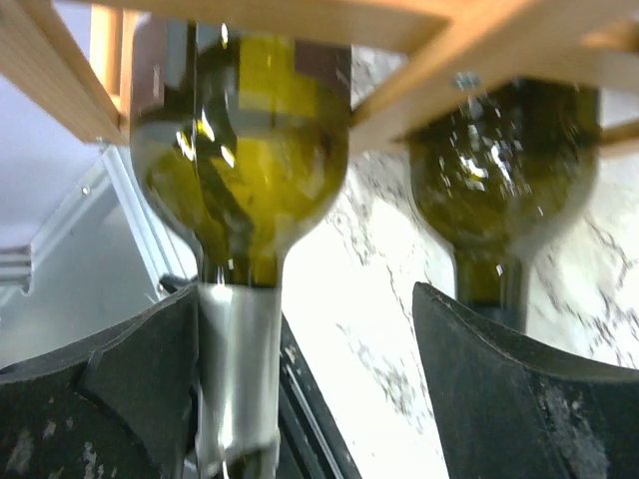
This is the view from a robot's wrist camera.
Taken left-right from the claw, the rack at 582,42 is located 6 centimetres to the right.
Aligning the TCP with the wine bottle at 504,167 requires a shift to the right.
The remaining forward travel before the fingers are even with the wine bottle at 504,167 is 3 centimetres.
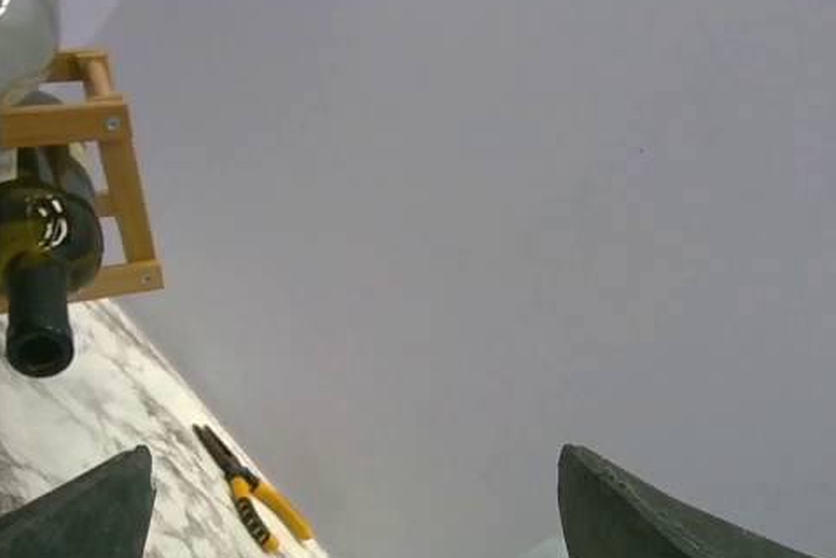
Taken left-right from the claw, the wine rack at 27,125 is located 19 centimetres to the left.
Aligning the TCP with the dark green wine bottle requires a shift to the left.
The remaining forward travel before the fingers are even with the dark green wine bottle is 22 centimetres.
